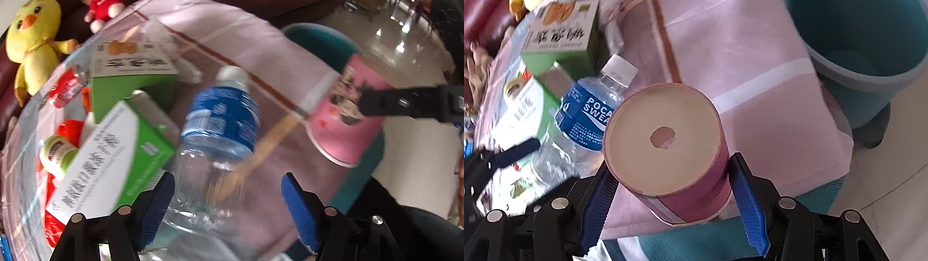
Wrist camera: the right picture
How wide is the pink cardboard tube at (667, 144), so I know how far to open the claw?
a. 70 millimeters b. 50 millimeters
b
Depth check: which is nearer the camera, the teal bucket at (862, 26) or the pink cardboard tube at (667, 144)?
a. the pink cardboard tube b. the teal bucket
a
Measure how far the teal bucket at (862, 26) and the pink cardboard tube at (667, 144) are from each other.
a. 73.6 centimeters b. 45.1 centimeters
b
